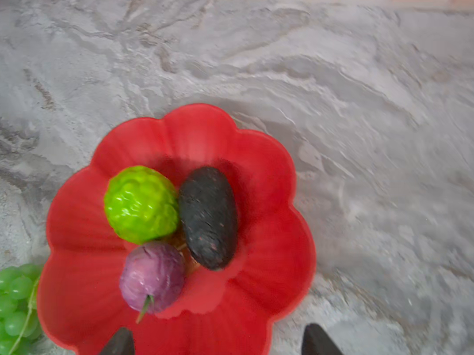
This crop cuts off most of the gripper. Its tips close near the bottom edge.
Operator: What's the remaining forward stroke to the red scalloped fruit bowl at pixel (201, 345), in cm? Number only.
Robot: 10.1
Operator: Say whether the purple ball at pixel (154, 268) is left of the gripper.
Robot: yes
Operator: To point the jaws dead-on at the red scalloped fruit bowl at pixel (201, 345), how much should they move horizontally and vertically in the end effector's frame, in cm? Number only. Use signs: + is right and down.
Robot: [-0.9, 14.7]
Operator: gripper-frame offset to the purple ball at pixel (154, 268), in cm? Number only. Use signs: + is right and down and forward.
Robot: [-4.7, 8.8, 12.5]
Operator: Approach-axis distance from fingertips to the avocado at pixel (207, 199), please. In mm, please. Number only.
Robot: 162
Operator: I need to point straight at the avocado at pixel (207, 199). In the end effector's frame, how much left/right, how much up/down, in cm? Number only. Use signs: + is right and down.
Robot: [-0.4, 4.9]
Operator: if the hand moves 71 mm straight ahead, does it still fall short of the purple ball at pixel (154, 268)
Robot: yes
